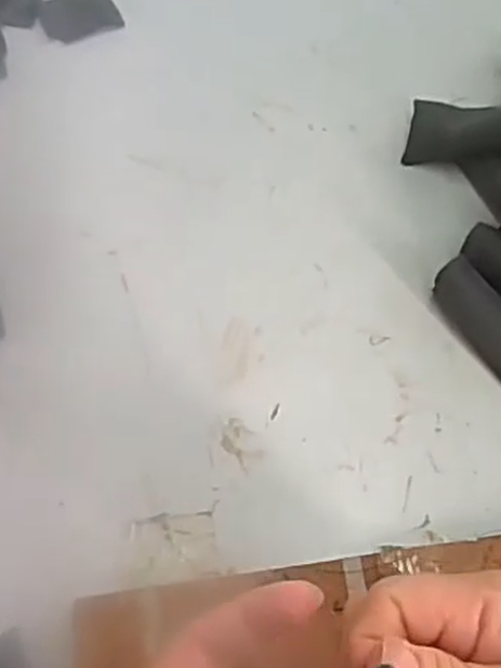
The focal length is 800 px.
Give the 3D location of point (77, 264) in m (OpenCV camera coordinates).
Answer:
(-0.104, -0.041, 0.501)

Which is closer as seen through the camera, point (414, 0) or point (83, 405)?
point (83, 405)

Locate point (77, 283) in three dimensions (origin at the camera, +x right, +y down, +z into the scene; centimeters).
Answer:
(-10.3, -2.9, 49.5)

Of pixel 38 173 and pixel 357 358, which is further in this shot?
pixel 38 173

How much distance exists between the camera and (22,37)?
603 mm

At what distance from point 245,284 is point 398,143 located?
15.0 cm

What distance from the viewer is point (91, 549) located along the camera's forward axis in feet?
1.351

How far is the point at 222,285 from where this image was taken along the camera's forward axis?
49.4cm

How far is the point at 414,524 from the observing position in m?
0.409

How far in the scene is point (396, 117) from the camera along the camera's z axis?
21.97 inches

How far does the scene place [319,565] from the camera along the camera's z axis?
39.0 cm

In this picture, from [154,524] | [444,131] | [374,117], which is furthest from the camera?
[374,117]

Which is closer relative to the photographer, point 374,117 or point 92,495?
point 92,495

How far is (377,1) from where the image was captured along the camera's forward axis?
0.618 meters

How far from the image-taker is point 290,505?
1.366ft

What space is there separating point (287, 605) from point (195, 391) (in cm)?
23.0

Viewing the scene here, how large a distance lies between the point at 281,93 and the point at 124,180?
0.421 ft

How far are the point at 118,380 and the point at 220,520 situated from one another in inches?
4.15

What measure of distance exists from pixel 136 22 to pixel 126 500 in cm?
36.4

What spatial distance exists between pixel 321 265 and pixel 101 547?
21.3 cm

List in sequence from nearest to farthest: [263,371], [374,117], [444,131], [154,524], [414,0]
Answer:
[154,524], [263,371], [444,131], [374,117], [414,0]

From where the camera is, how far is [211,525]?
0.413m

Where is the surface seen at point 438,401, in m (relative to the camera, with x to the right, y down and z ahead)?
(0.107, 0.038, 0.447)
